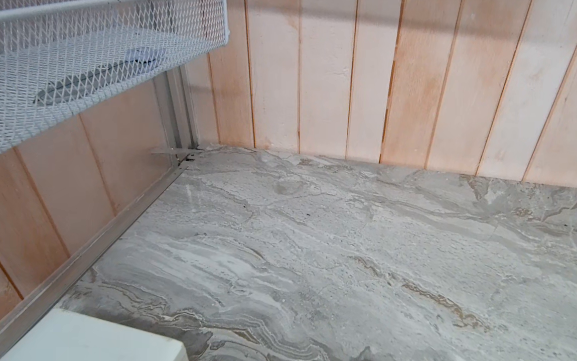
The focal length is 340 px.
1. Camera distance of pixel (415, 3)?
15.6 inches.
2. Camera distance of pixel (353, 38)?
16.9 inches.
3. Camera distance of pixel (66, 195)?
14.5 inches.
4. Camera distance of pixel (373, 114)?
18.1 inches.
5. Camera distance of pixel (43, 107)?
8.3 inches.
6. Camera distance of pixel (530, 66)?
15.2 inches.
